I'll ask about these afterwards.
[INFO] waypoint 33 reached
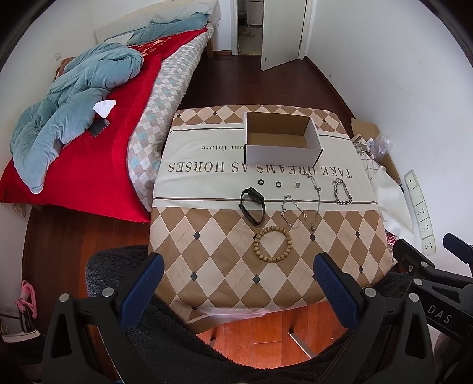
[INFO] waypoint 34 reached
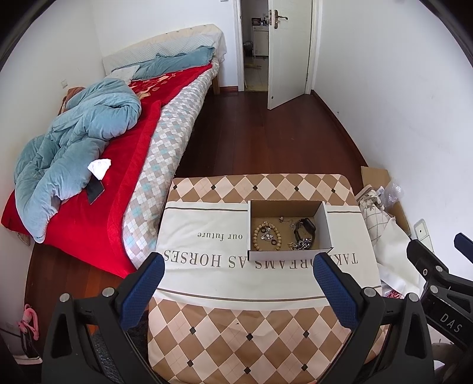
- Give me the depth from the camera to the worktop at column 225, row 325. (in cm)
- 31.3cm.
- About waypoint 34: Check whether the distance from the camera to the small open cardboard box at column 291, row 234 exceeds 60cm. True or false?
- False.
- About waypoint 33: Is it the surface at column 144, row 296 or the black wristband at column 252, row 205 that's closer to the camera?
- The surface at column 144, row 296.
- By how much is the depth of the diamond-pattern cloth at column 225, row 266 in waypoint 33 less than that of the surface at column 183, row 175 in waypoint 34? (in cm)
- 84.8cm.
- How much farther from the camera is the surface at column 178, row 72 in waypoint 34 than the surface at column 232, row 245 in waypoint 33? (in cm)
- 90.4cm.
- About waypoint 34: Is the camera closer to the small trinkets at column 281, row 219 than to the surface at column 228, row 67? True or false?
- True.
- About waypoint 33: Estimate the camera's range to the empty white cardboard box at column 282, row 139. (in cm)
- 47.4cm.
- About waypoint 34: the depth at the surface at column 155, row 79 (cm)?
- 129.1cm.
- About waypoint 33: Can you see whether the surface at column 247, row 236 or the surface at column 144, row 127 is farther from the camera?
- The surface at column 144, row 127.
